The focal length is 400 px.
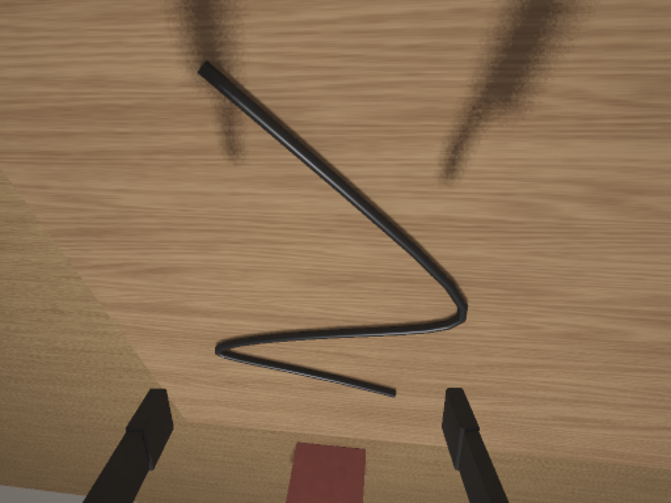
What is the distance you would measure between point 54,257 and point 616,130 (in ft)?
5.932

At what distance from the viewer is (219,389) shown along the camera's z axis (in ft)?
1.220

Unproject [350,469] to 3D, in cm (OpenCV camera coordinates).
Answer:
(8.9, 129.4, 238.6)

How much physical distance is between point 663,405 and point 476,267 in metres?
0.210

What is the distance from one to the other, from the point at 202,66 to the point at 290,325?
0.180 m

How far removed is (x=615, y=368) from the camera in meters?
0.276

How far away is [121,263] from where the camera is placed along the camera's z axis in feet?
0.858

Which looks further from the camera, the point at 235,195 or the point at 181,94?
the point at 235,195

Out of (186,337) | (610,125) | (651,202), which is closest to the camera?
(610,125)

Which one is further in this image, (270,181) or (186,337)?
(186,337)

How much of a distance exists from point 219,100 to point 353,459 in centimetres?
261.5

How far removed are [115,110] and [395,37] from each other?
0.129 m

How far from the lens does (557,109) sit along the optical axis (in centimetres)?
16.1

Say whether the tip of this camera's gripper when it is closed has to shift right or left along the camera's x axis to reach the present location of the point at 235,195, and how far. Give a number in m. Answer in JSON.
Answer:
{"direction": "left", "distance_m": 0.043}

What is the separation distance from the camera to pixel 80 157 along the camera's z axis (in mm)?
206

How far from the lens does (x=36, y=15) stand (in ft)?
0.524

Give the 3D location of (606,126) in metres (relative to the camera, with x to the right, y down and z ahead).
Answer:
(0.110, -0.051, 0.163)

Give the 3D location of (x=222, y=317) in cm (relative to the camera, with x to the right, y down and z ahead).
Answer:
(-8.2, 4.8, 29.0)

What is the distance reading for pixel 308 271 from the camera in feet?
0.804

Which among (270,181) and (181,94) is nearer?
(181,94)

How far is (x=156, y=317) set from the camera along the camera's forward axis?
0.986ft

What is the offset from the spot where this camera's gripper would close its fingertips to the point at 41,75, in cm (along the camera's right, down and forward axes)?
(-12.0, -13.1, 4.0)

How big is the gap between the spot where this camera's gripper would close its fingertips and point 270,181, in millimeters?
112

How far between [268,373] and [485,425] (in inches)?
7.78

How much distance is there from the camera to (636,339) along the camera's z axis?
0.252 m

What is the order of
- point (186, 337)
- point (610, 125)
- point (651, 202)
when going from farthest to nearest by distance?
point (186, 337) → point (651, 202) → point (610, 125)
